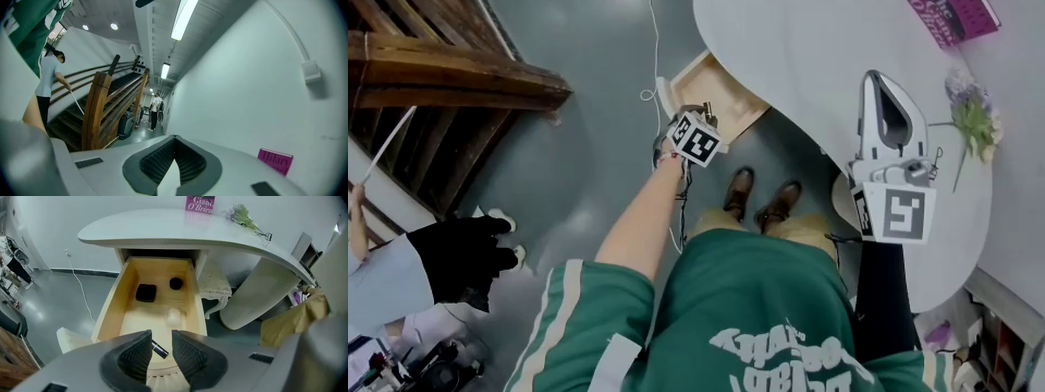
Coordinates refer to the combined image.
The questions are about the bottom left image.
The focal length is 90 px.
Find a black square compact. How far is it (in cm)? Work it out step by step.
Location: (146, 292)
Edge pixels: (135, 293), (155, 293)
Apparent span = 155 − 135 = 20 px
True span ≈ 6.9 cm
Depth = focal length × true span / apparent span = 90 × 6.9 / 20 = 31.1 cm
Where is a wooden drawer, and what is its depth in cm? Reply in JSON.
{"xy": [112, 308], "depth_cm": 20.0}
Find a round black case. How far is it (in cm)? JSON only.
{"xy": [177, 283], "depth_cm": 33.5}
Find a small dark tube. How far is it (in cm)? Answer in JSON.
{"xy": [159, 350], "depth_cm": 20.5}
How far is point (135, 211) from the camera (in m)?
0.381
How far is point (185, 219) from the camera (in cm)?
20.8
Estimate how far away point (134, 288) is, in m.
0.332
